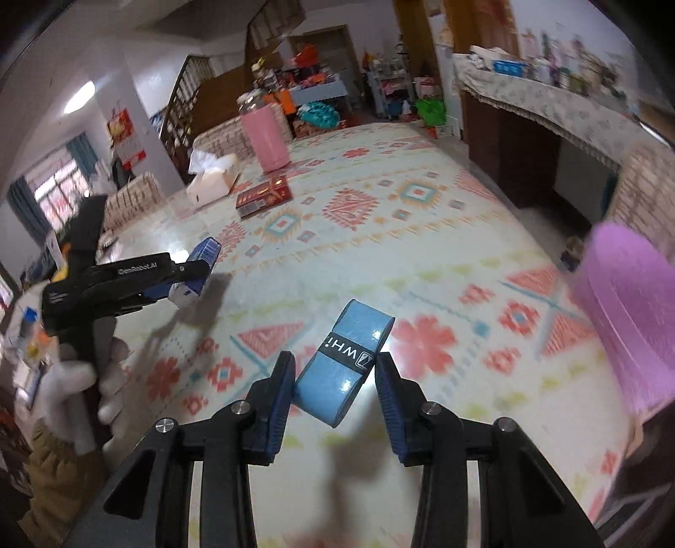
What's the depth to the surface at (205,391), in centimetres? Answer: 19.6 centimetres
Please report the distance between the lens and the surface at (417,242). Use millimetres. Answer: 248 millimetres
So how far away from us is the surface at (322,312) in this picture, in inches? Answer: 8.7 inches
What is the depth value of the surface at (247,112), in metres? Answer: 0.405 metres
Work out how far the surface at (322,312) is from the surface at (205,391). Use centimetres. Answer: 12.6 centimetres
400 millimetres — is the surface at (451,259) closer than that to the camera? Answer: Yes
